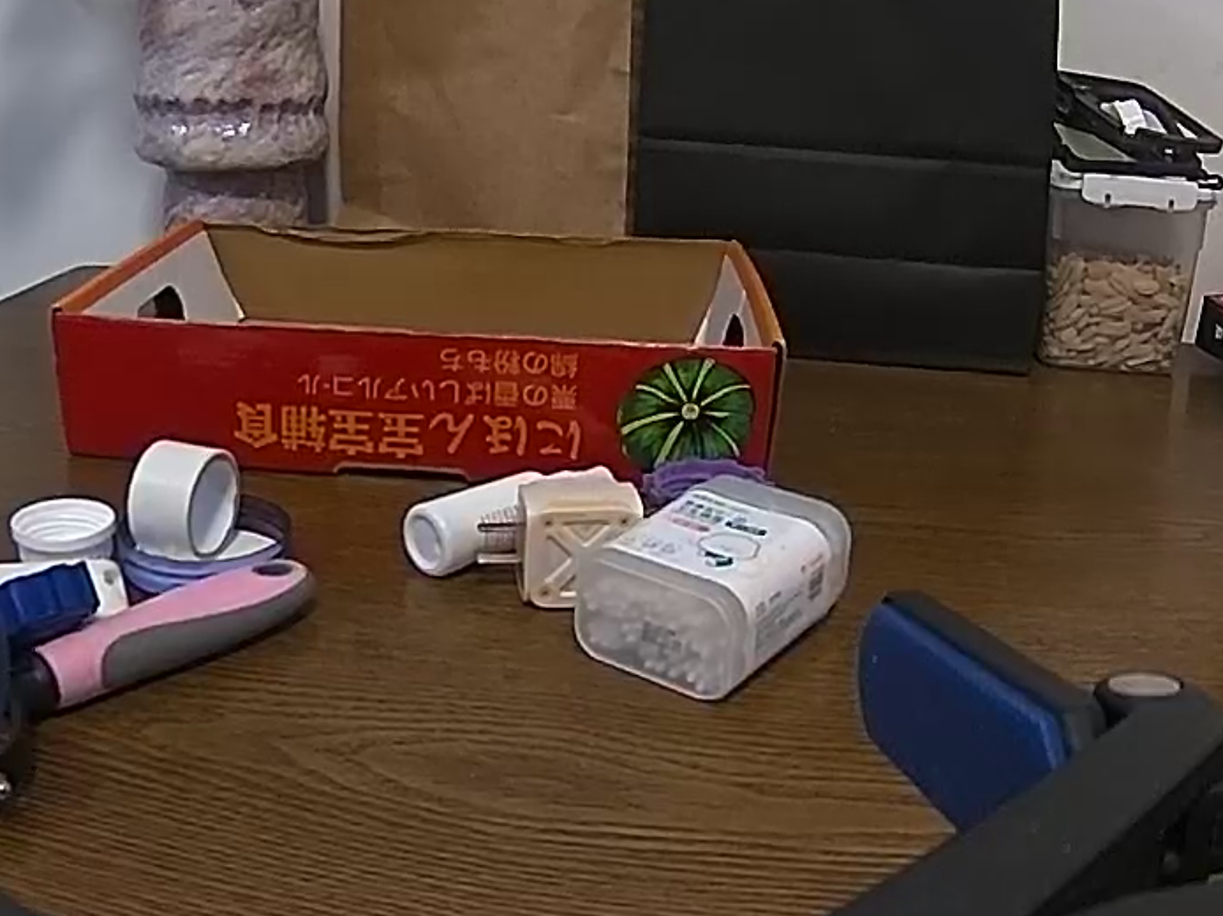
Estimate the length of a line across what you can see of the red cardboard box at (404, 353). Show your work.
Real size ~ 33.1 cm
Edges: (52, 340), (782, 367)
Size in the image = sqrt((782 - 52)**2 + (367 - 340)**2) = 730 px
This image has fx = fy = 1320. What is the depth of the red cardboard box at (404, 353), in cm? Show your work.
Depth = focal length * real size / size in the image = 1320 * 33.1 / 730 = 59.9 cm
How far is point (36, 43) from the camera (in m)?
1.016
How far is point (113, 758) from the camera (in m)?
0.372
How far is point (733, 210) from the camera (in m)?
0.789
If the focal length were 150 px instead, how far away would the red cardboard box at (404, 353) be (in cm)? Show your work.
Depth = focal length * real size / size in the image = 150 * 33.1 / 730 = 6.8 cm
